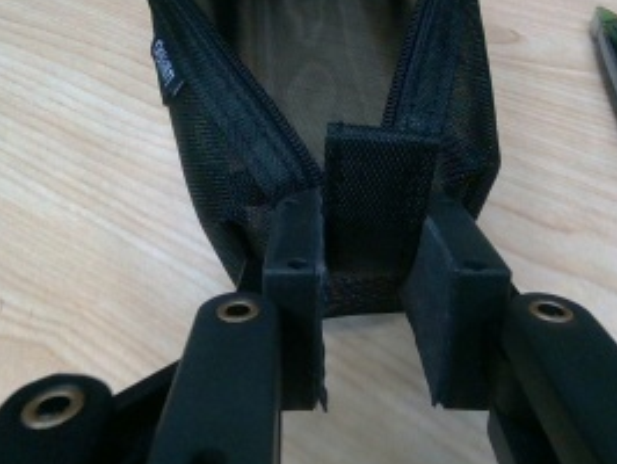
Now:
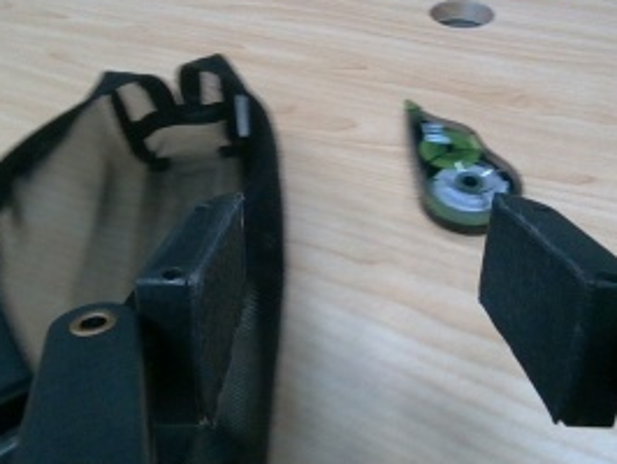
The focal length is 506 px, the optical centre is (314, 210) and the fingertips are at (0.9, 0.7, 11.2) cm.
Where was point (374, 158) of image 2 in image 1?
[553, 85]
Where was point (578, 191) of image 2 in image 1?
out of view
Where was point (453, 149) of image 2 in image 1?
out of view
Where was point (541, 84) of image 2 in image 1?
out of view
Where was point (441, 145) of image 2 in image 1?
out of view
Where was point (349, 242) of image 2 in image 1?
[531, 198]
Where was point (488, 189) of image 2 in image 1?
out of view
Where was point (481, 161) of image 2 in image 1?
out of view
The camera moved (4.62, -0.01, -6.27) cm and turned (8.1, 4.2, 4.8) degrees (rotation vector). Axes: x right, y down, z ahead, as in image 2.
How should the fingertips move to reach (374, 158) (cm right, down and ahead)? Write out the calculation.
Same point in image 1: (553, 85)
Lens distortion: small
Corrected for the turn = (553, 85) rotated by (-8.1, -4.2, -4.8) degrees = (496, 145)
Shift in x = 496 - 374 = 122 px
Pixels from centre = 496 - 314 = 182 px
Depth = (focal length · move right - pixels from centre · move ahead) / shift = (506 · 4.62 - 182 · (-6.27)) / 122 = (2337.72 - (-1141.14)) / 122 = 3478.86 / 122 = 28.5 cm
Right of the camera = (x - centre x) · depth / focal length = (374 - 314) · 28.5 / 506 = 3.4 cm
Down from the camera = (y - centre y) · depth / focal length = (158 - 210) · 28.5 / 506 = -2.9 cm
Offset = (right, down, depth) - fingertips = (3.4, -2.9, 28.5) - (0.9, 0.7, 11.2) = (2.5, -3.6, 17.3) cm
Between the fingers? no
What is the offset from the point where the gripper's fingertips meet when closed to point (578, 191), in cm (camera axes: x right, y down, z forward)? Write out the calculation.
Same point in image 1: out of view, so can't triangulate
Depth by eye ≈ 25.5 cm
Right of the camera = (x - centre x) · depth / focal length = (578 - 314) · 25.5 / 506 = 13.3 cm
Down from the camera = (y - centre y) · depth / focal length = (191 - 210) · 25.5 / 506 = -1.0 cm
Offset = (right, down, depth) - fingertips = (13.3, -1.0, 25.5) - (0.9, 0.7, 11.2) = (12.4, -1.7, 14.3) cm
Between the fingers? no
